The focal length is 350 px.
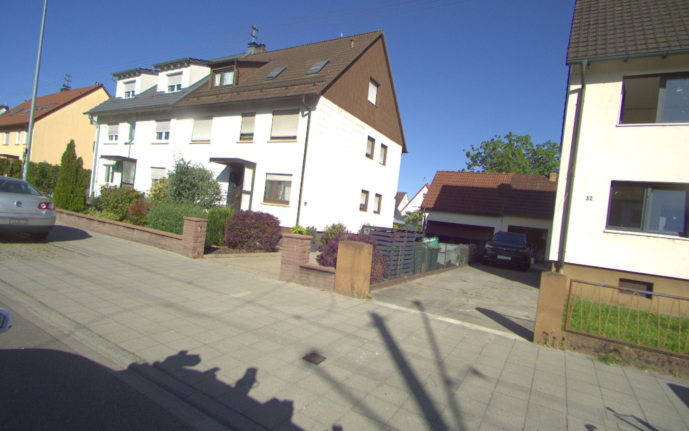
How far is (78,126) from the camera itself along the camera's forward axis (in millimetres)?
32253

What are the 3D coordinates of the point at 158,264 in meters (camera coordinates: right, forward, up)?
(-4.05, 7.66, -0.81)

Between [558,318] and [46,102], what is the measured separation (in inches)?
1846

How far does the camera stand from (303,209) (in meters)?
14.7

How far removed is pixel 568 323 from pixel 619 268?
561cm

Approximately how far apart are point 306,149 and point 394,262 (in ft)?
25.7

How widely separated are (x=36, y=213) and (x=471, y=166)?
41198 millimetres

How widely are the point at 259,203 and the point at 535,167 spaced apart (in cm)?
3509

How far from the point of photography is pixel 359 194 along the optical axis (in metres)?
18.0

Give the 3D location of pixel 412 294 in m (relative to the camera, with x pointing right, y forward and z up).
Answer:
(1.40, 7.44, -1.40)

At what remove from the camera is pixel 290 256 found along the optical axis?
7.22 m

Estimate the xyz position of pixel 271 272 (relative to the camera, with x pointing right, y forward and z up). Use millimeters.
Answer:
(-1761, 8386, -1079)

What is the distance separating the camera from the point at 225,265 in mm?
8573

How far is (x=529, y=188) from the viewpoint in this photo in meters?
23.4

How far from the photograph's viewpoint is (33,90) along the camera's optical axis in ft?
46.2

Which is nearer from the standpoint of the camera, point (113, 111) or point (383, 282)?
point (383, 282)

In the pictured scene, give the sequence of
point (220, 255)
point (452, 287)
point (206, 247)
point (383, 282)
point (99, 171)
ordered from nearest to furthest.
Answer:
1. point (383, 282)
2. point (452, 287)
3. point (220, 255)
4. point (206, 247)
5. point (99, 171)

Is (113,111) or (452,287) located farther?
(113,111)

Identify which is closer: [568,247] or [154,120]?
[568,247]

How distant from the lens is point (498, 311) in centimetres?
680

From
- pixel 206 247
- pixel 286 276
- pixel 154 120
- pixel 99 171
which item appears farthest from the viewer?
pixel 99 171

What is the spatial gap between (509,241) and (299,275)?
554 inches

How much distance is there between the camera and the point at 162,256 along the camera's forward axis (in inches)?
337
